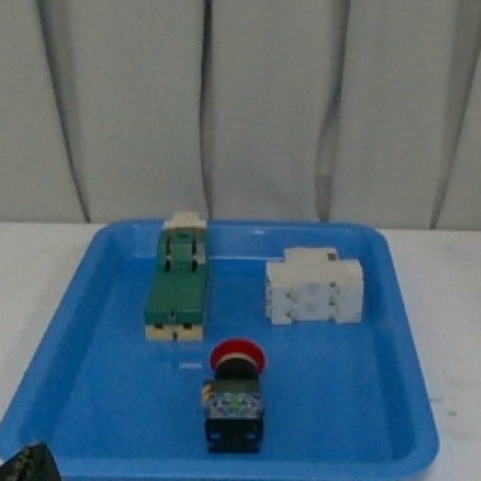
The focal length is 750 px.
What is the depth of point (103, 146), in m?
0.692
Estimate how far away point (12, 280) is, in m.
0.655
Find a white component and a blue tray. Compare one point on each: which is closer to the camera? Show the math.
White component: at (317, 286), depth: about 58.3 cm
Blue tray: at (105, 394), depth: about 51.9 cm
Depths: 51.9 < 58.3
Closer: blue tray
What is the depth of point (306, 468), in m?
0.419
